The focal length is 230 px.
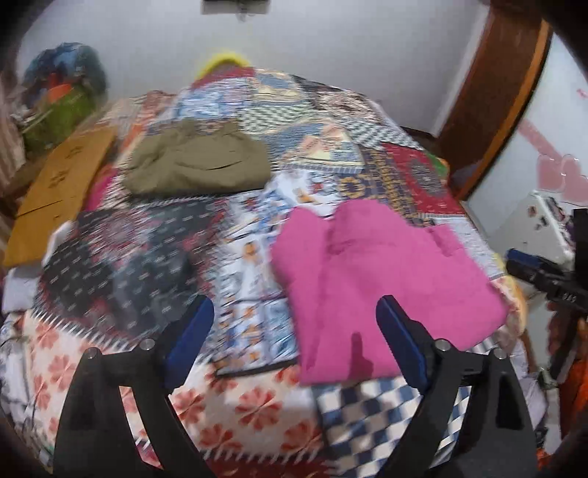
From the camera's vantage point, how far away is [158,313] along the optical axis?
198 mm

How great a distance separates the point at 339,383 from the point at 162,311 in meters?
0.187

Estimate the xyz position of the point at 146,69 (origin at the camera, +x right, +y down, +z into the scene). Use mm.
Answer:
(-978, -1102, 925)

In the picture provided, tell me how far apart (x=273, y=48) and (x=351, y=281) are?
1.602 m

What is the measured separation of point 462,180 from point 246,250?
1958 millimetres

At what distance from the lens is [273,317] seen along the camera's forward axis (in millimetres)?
203

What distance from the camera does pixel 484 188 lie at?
1045 millimetres

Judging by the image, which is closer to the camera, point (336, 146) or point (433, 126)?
point (336, 146)

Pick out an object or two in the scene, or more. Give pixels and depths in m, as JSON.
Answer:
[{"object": "folded pink fabric pants", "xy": [375, 279], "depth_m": 0.185}]

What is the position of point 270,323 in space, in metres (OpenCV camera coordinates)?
(-0.023, 0.080, 0.199)

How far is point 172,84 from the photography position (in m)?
1.102

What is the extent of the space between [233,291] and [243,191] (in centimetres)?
17.0

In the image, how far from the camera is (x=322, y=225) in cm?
25.0

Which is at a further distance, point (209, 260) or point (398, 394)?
point (209, 260)

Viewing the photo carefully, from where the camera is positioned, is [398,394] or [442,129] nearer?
[398,394]

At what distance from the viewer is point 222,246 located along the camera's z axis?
27.8cm

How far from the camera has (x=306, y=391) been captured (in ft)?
0.475

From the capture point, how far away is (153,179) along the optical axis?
0.994 feet
